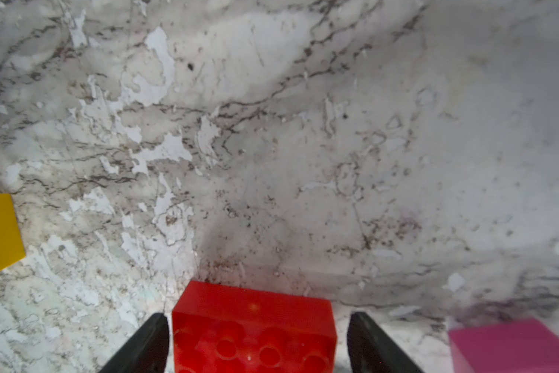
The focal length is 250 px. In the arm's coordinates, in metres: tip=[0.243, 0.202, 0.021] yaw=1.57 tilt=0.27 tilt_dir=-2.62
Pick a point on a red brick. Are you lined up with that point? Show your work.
Red brick: at (254, 347)
Where the gripper would land: (252, 329)
Error right in the picture ≈ 0.001 m
Error up in the picture ≈ -0.006 m
Picture right, in the arm's axes = (cos(yaw), sin(yaw)) = (cos(1.57), sin(1.57)) = (0.001, 1.000)
Picture up, in the arm's axes = (-sin(yaw), cos(yaw)) = (-1.000, 0.001)
Move = error right × picture right + error up × picture up = 0.001 × (0.001, 1.000) + (-0.006) × (-1.000, 0.001) = (0.006, 0.001) m
Target = tip + move = (0.243, 0.202) + (0.006, 0.001) = (0.249, 0.203) m
Length of the move = √(0.006² + 0.001²) = 0.006 m
Lined up (within 0.02 m)? 0.006 < 0.02, so yes
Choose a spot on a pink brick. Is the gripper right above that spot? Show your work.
Pink brick: at (522, 364)
Where the gripper would land: (252, 329)
Error right in the picture ≈ 0.092 m
Error up in the picture ≈ -0.002 m
Picture right, in the arm's axes = (cos(yaw), sin(yaw)) = (cos(1.57), sin(1.57)) = (0.001, 1.000)
Picture up, in the arm's axes = (-sin(yaw), cos(yaw)) = (-1.000, 0.001)
Move = error right × picture right + error up × picture up = 0.092 × (0.001, 1.000) + (-0.002) × (-1.000, 0.001) = (0.002, 0.092) m
Target = tip + move = (0.243, 0.202) + (0.002, 0.092) = (0.245, 0.294) m
Length of the move = √(0.002² + 0.092²) = 0.092 m
Lined up (within 0.02 m)? 0.092 ≥ 0.02, so no
